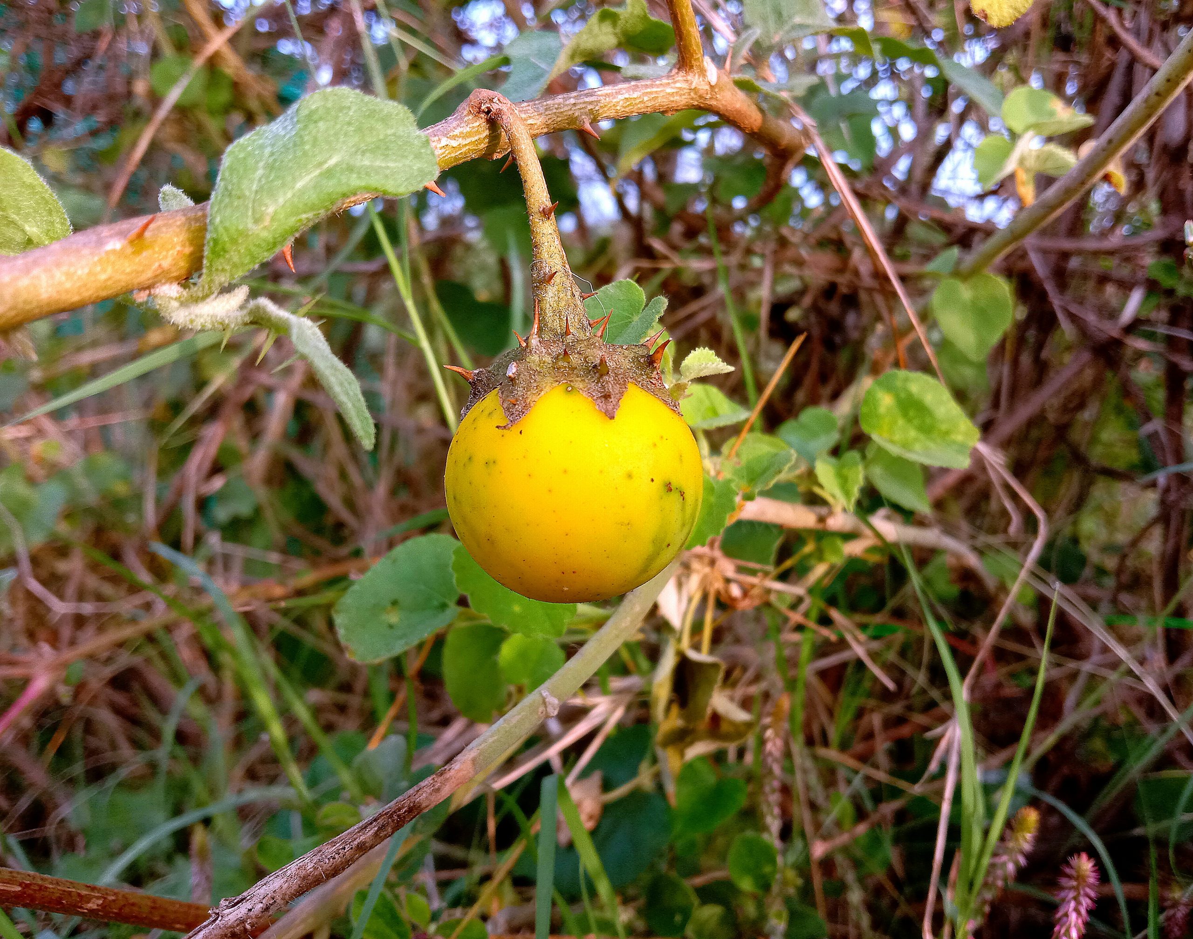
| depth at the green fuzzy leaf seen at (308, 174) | 10 centimetres |
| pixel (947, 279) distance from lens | 21 centimetres |
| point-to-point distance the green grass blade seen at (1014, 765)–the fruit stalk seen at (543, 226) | 11 centimetres |
